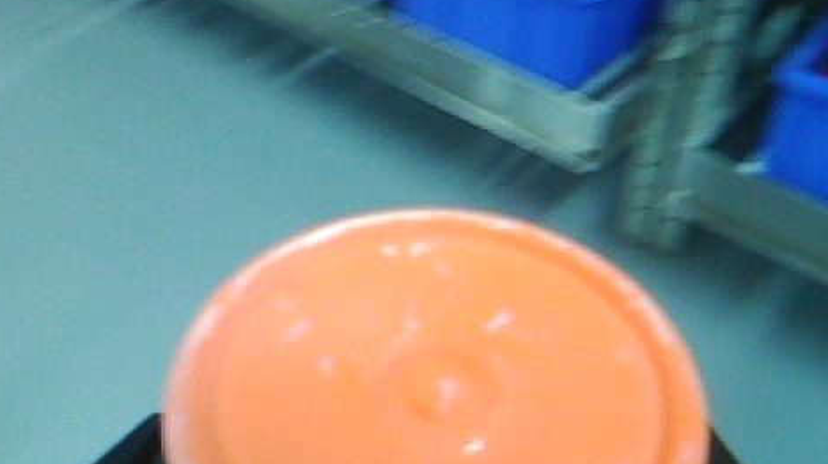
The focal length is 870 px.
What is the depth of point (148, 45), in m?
1.94
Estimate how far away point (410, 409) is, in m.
0.09
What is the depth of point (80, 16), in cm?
206.3
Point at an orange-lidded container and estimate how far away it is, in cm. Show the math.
Location: (435, 399)
Edge pixels: (164, 445), (708, 445)
Size in the image = 708 − 164 = 544 px
Real size ≈ 5.4 cm
Depth = focal length × real size / size in the image = 870 × 5.4 / 544 = 8.6 cm
